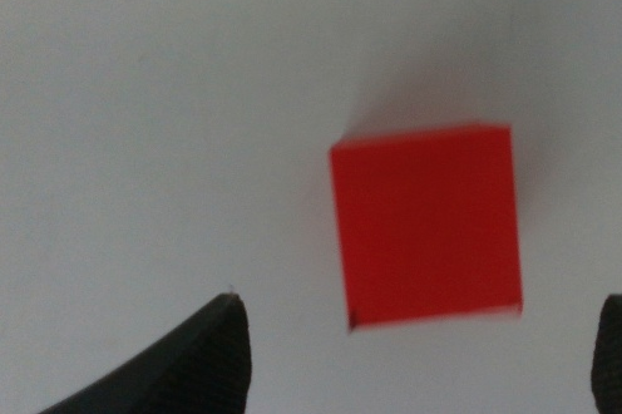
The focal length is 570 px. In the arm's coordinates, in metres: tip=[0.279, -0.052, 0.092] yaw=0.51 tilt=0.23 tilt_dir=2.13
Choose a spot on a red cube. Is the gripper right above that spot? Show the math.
Red cube: at (425, 225)
Where the gripper would land: (417, 284)
Error right in the image ≈ 0.003 m
Error up in the image ≈ 0.017 m
Image right, in the arm's axes = (cos(yaw), sin(yaw)) = (cos(0.51), sin(0.51)) = (0.873, 0.488)
Image up, in the arm's axes = (-sin(yaw), cos(yaw)) = (-0.488, 0.873)
Move = error right × image right + error up × image up = 0.003 × (0.873, 0.488) + 0.017 × (-0.488, 0.873) = (-0.006, 0.016) m
Goal = tip + move = (0.279, -0.052) + (-0.006, 0.016) = (0.273, -0.036) m
Distance to move = √((-0.006)² + 0.016²) = 0.017 m
Lined up (within 0.02 m)? 0.017 < 0.02, so yes
